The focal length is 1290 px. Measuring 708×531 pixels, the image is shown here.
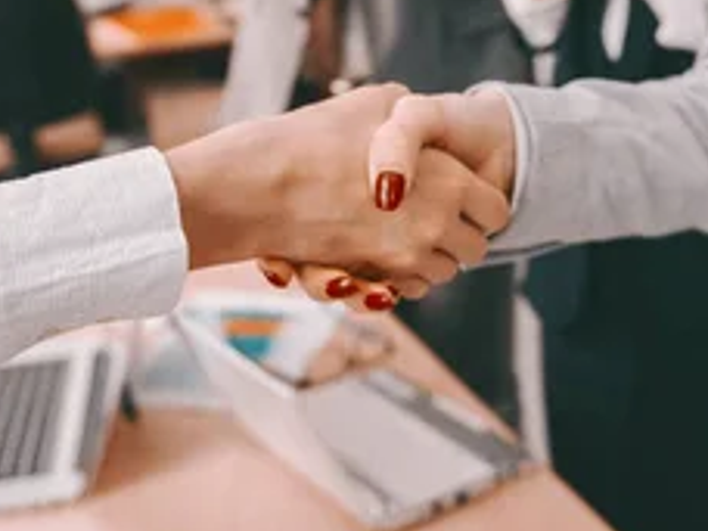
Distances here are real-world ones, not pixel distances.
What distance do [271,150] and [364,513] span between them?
0.41 m

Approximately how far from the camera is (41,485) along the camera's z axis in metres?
1.42

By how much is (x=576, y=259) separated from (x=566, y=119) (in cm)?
56

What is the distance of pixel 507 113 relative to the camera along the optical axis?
47.5 inches

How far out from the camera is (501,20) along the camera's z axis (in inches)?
85.4

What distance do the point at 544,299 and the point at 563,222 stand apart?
632mm

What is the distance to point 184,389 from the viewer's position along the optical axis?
5.31ft

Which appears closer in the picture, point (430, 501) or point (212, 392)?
point (430, 501)

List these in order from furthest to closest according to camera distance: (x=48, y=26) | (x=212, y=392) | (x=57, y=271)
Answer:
(x=48, y=26)
(x=212, y=392)
(x=57, y=271)

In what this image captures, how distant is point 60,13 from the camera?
3.53 metres

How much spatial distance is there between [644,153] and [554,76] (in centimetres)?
58

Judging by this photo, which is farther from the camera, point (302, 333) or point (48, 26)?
point (48, 26)

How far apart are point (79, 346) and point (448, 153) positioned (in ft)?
2.35

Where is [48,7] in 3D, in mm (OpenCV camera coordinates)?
(-826, -698, 3488)

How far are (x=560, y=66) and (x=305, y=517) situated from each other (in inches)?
29.0

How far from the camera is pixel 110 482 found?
1.46 m

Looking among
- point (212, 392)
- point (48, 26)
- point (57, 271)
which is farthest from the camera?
point (48, 26)

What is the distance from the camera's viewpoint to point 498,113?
121cm

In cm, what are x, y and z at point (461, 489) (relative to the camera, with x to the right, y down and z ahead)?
(11, 23, 135)

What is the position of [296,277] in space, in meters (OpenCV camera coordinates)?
(-0.05, 0.01, 1.20)

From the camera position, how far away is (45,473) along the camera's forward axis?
1.44 metres

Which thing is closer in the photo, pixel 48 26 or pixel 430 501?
pixel 430 501

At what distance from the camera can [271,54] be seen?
7.77ft
